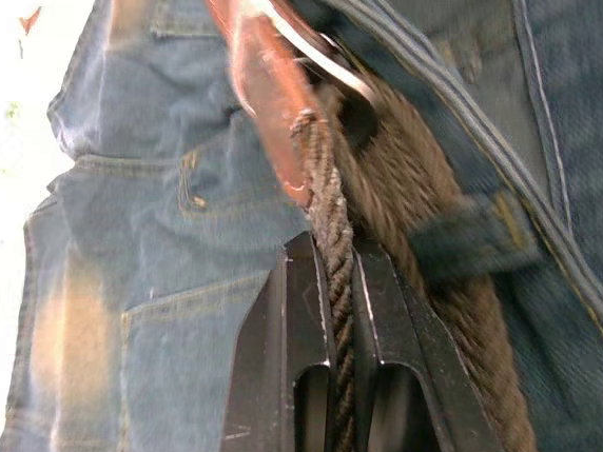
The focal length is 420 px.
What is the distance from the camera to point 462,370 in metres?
0.06

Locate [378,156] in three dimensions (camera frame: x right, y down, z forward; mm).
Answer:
(18, -17, 99)

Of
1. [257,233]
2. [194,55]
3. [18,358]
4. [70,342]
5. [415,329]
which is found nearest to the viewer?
[415,329]

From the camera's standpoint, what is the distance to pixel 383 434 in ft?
0.21

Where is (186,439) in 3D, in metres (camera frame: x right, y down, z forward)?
(-0.054, 0.100, 0.192)

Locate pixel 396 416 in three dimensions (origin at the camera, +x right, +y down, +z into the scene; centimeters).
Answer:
(1.4, 2.9, 6.2)

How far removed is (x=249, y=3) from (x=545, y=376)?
11.1cm

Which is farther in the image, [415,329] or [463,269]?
[463,269]

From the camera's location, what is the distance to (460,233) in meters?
0.09

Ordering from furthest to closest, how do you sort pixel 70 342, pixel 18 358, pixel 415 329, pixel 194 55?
pixel 18 358 → pixel 70 342 → pixel 194 55 → pixel 415 329

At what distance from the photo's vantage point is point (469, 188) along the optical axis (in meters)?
0.10

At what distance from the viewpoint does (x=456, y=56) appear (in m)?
0.12

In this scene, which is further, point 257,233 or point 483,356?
point 257,233

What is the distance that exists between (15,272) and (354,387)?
44.3 centimetres

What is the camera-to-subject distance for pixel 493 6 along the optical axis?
0.372ft

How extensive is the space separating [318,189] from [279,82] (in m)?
0.03

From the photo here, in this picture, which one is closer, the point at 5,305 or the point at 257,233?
the point at 257,233

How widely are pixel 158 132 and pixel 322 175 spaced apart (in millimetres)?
193

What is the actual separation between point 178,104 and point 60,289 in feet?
0.61

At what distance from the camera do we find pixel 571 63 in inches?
4.06

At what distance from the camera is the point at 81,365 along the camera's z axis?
269 mm

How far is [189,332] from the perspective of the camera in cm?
20.2

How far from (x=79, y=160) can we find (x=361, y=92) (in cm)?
27.0
